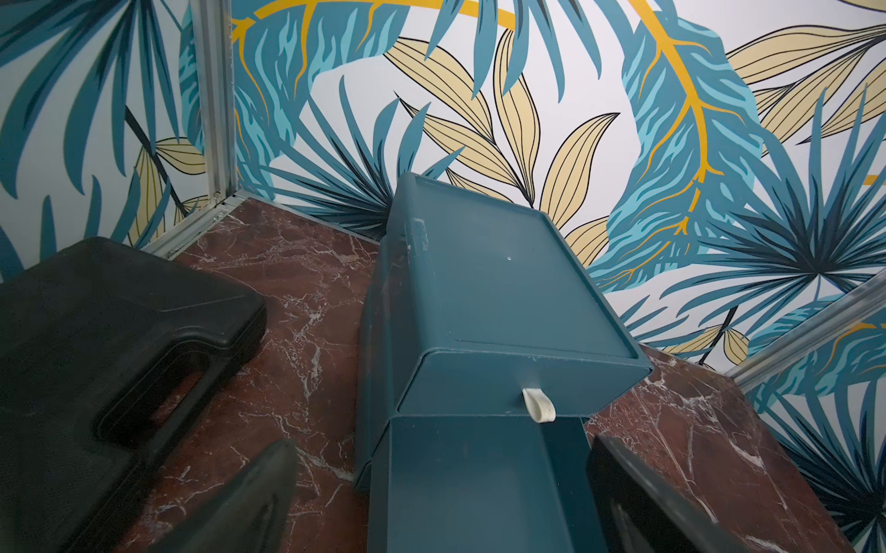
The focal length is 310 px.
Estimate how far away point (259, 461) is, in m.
0.081
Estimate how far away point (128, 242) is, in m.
0.433
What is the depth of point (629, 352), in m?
0.247
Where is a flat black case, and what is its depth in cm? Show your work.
Location: (95, 336)
Edges: (133, 249), (133, 507)
Size in the image = 507 - 249 = 258 px
Actual size ≈ 22.7 cm
Distance = focal length * actual size / size in the image = 310 * 22.7 / 258 = 27.3 cm
